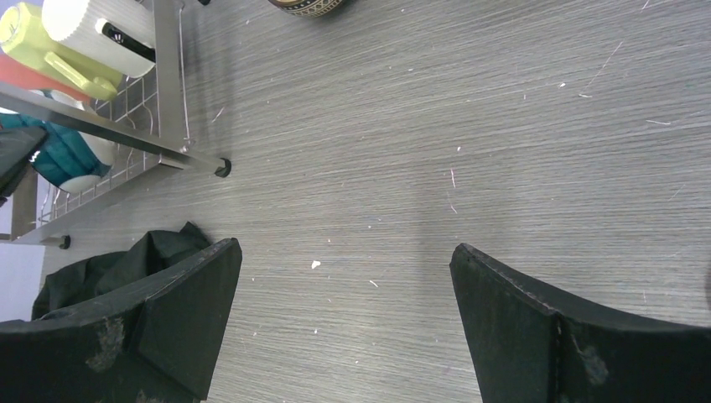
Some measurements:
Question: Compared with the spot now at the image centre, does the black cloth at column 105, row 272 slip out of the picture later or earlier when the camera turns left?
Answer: Later.

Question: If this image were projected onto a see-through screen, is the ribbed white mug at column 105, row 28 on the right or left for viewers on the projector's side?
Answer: Left.

